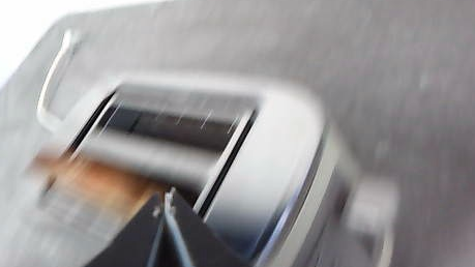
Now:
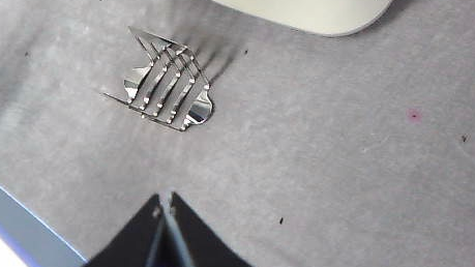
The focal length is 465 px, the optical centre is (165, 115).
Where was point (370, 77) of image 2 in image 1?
out of view
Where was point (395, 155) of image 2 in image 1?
out of view
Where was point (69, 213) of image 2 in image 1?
out of view
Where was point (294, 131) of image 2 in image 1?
out of view
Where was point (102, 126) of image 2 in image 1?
out of view
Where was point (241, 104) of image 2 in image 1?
out of view
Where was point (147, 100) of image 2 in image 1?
out of view
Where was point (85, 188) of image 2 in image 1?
out of view
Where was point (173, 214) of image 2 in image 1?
on the gripper
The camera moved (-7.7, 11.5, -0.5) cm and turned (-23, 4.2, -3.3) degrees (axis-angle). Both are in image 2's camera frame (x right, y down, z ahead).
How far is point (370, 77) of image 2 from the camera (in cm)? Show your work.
Match in image 1: out of view, so can't triangulate
Estimated depth ≈ 39.2 cm
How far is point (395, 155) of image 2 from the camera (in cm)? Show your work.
Match in image 1: out of view, so can't triangulate
Estimated depth ≈ 36.3 cm
